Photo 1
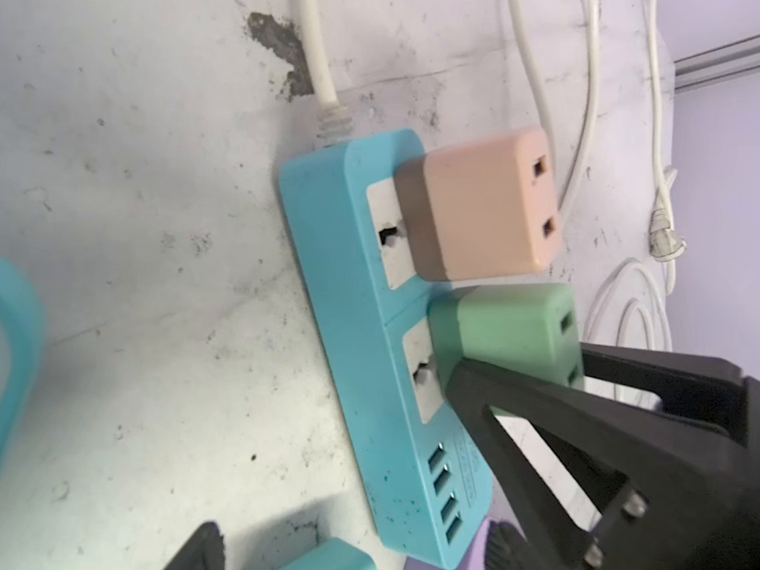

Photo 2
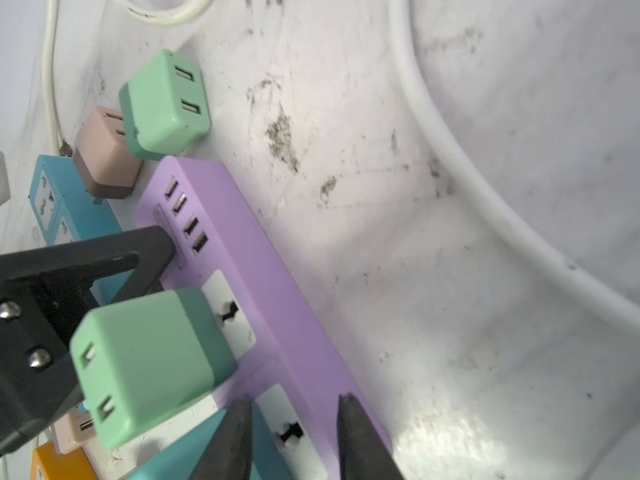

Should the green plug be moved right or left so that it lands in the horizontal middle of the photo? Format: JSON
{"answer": "right"}
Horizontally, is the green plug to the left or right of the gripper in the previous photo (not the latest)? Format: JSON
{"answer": "right"}
